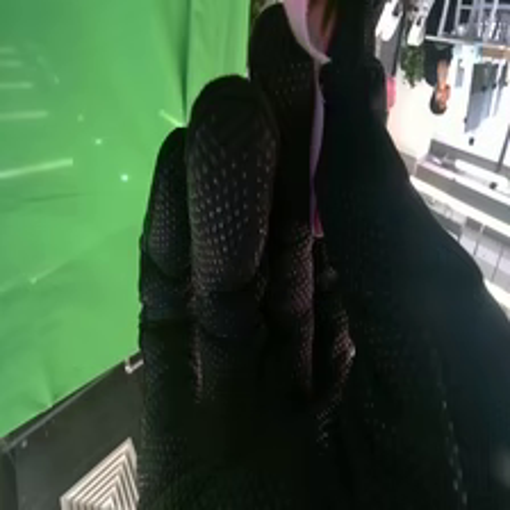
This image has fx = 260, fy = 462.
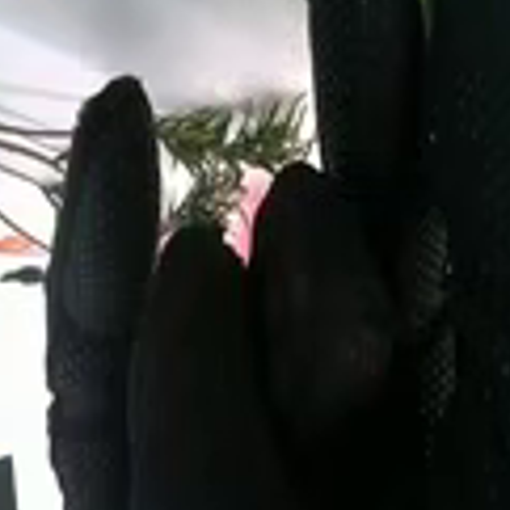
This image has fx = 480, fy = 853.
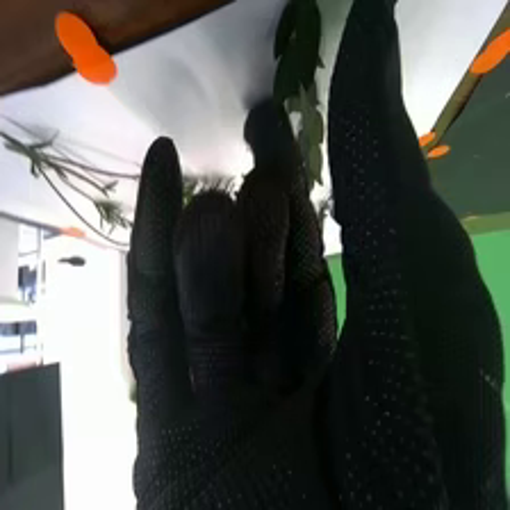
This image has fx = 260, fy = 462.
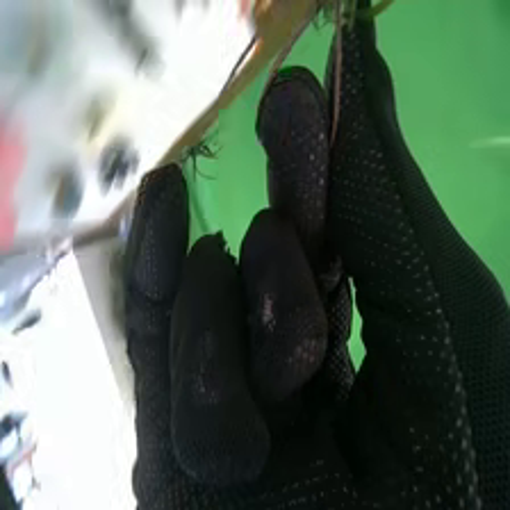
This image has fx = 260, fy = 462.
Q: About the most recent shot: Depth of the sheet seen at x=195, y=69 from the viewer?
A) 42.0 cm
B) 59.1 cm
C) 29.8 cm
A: C
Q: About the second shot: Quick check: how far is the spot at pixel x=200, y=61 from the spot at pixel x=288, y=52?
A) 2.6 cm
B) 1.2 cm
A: A
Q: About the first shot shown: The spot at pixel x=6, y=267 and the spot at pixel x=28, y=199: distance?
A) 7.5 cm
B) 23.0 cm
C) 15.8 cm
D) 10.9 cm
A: C
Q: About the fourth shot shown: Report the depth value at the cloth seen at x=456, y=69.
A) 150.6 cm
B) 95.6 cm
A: B
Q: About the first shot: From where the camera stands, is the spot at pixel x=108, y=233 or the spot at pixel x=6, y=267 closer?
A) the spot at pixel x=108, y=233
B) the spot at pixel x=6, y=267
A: B
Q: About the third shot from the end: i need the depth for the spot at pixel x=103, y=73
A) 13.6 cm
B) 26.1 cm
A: A
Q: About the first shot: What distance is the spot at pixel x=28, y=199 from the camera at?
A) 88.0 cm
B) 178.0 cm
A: A
